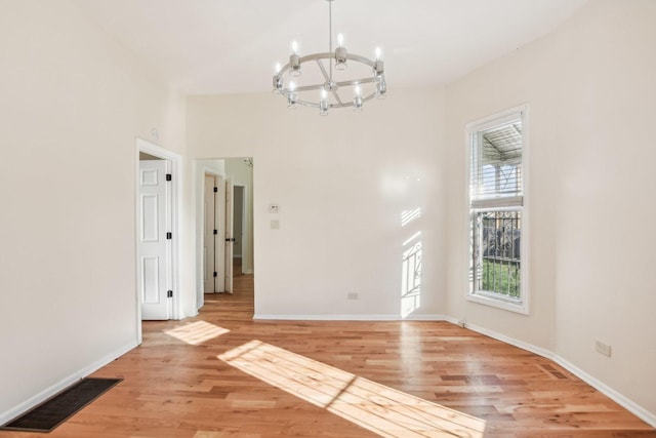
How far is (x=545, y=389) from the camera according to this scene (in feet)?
8.51

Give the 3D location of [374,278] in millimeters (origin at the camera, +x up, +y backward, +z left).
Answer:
(-790, -4414, -620)

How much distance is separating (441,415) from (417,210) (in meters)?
2.62

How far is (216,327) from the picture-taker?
161 inches

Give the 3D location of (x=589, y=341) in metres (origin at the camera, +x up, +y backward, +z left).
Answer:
(-1.00, -2.73, -2.16)

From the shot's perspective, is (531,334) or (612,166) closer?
(612,166)

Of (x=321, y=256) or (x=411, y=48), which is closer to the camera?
(x=411, y=48)

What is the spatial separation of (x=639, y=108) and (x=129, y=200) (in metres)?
4.40

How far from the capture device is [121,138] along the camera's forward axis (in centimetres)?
331

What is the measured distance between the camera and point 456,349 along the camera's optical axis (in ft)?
11.1

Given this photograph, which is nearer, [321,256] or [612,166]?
[612,166]

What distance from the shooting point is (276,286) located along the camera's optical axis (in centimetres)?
449

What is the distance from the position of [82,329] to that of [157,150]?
2.07 m

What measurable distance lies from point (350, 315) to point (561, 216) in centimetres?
265

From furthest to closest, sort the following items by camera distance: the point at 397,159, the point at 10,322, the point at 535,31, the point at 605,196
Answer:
the point at 397,159 > the point at 535,31 > the point at 605,196 > the point at 10,322

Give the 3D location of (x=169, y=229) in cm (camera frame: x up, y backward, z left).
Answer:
(-13, -433, 206)

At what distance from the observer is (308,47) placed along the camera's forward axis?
10.8ft

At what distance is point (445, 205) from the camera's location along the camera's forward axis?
4352 mm

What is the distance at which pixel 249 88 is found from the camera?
437cm

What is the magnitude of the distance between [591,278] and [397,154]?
2481 millimetres

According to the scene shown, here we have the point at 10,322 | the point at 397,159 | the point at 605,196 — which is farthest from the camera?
the point at 397,159

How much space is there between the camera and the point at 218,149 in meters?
4.54

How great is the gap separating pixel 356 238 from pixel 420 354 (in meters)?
1.67
